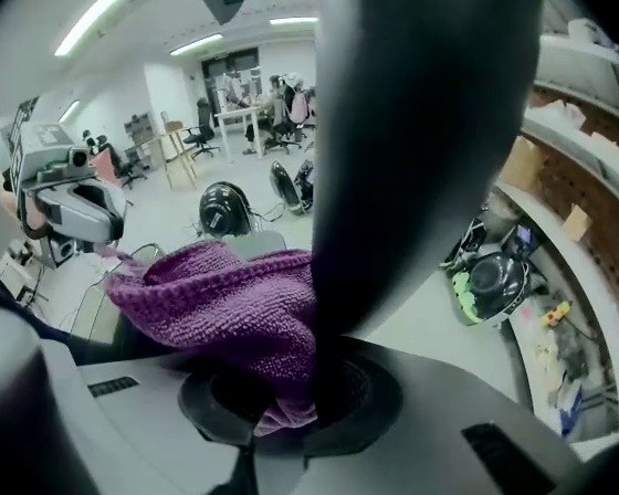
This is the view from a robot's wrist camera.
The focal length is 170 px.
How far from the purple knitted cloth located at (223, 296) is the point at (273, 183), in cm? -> 124.6
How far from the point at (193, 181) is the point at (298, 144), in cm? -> 196.8
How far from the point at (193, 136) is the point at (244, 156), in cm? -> 121.3
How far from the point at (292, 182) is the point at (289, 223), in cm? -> 31.1
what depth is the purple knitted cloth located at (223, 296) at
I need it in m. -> 0.073
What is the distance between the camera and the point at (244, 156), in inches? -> 101.5
